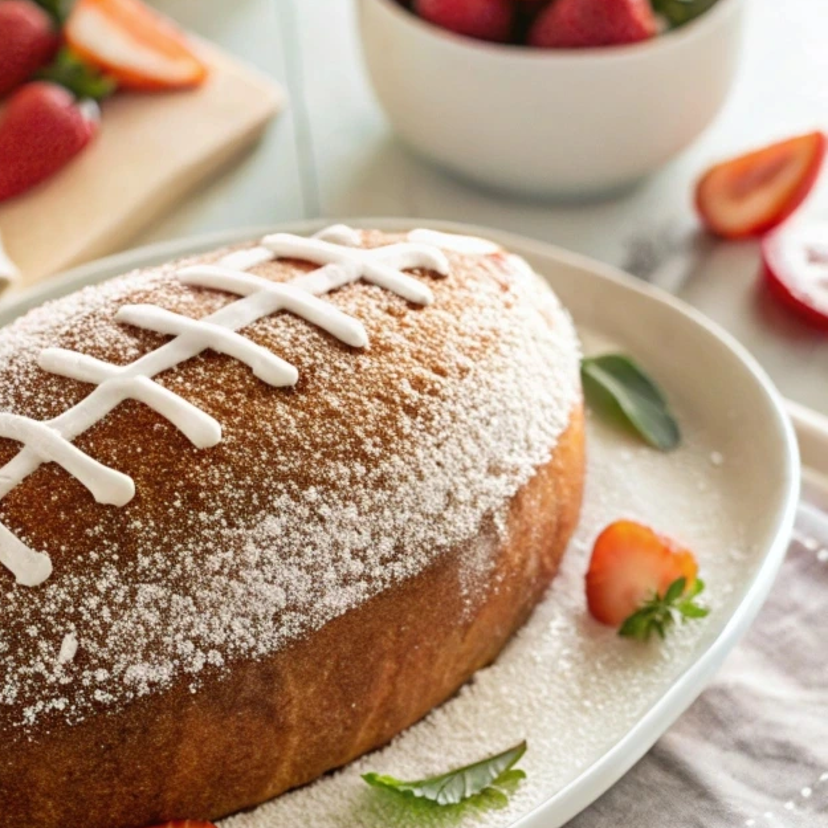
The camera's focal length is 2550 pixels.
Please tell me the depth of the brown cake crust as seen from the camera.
approx. 631 millimeters

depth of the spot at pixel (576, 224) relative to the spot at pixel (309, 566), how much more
approx. 247 millimeters

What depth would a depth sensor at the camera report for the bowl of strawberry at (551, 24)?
approx. 827 millimeters

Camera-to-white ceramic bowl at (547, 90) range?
approx. 829 millimeters

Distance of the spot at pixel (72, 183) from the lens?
approx. 896 millimeters

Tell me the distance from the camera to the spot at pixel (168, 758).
approx. 626 millimeters

